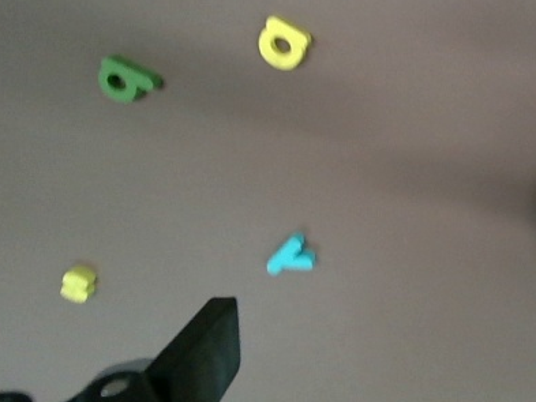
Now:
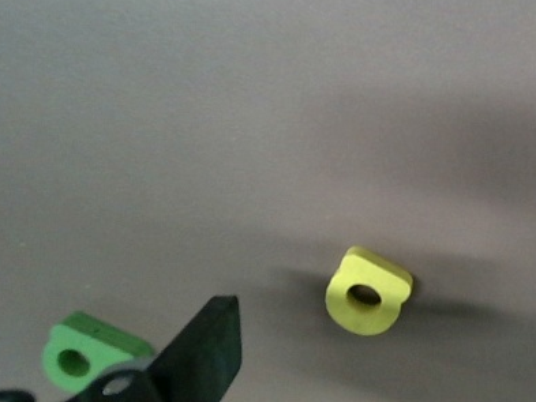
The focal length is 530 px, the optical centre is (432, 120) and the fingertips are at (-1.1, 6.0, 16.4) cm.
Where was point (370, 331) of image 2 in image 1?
[285, 67]
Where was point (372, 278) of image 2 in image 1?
[286, 34]
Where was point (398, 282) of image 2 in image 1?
[302, 38]
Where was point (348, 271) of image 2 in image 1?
[271, 29]
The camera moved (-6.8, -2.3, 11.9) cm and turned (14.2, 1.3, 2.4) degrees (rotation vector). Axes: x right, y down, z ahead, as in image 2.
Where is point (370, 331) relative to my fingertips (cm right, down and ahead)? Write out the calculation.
In image 1: (285, 67)
Lens distortion: small
Without the rotation = (285, 67) rotated by (-14.2, -1.3, -2.4) degrees = (271, 206)
Parallax in y = 206 - 331 = -125 px
Pixels from centre = 206 - 120 = 86 px
Depth = (focal length × move down - pixels from centre × move ahead) / parallax = (530 × (-2.3) - 86 × 11.9) / (-125) = (-1219 - 1023.4) / (-125) = -2242.4 / (-125) = 17.9 cm
Right of the camera = (x - centre x) × depth / focal length = (370 - 432) × 17.9 / 530 = -2.1 cm
Down from the camera = (y - centre y) × depth / focal length = (331 - 120) × 17.9 / 530 = 7.1 cm
Offset = (right, down, depth) - fingertips = (-2.1, 7.1, 17.9) - (-1.1, 6.0, 16.4) = (-1.0, 1.1, 1.5) cm
Would closing now pinch that exact spot? maybe
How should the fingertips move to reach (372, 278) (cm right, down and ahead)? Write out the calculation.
In image 1: (286, 34)
Lens distortion: small
Without the rotation = (286, 34) rotated by (-14.2, -1.3, -2.4) degrees = (273, 172)
Parallax in y = 172 - 278 = -106 px
Pixels from centre = 172 - 120 = 52 px
Depth = (focal length × move down - pixels from centre × move ahead) / parallax = (530 × (-2.3) - 52 × 11.9) / (-106) = (-1219 - 618.8) / (-106) = -1837.8 / (-106) = 17.3 cm
Right of the camera = (x - centre x) × depth / focal length = (372 - 432) × 17.3 / 530 = -2.0 cm
Down from the camera = (y - centre y) × depth / focal length = (278 - 120) × 17.3 / 530 = 5.2 cm
Offset = (right, down, depth) - fingertips = (-2.0, 5.2, 17.3) - (-1.1, 6.0, 16.4) = (-0.9, -0.8, 0.9) cm
Would closing now pinch that exact spot? maybe
